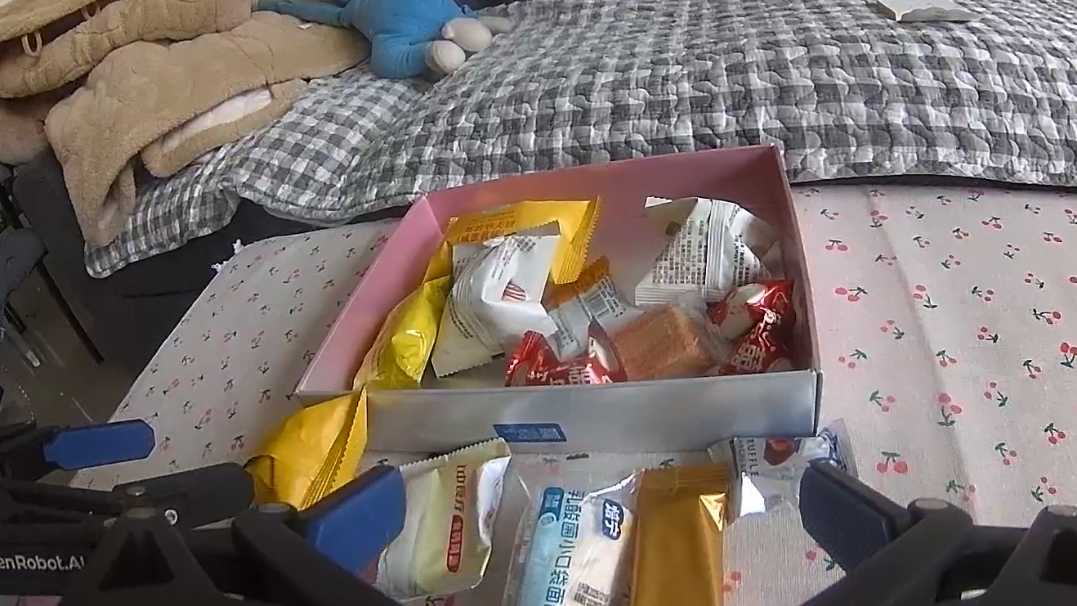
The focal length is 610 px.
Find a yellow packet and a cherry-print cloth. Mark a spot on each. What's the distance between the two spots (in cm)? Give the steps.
Yellow packet: pixel (681, 509), depth ≈ 22.9 cm
Cherry-print cloth: pixel (1008, 365), depth ≈ 25.3 cm
Offset in the image plane ≈ 17.8 cm
Depth offset = 25.3 - 22.9 = 2.4 cm
Distance = √(offset in the image plane² + depth offset²) = √(17.8² + 2.4²) = 18.0 cm
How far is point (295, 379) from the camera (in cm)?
37.0
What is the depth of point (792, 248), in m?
0.287
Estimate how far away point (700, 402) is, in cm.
23.9
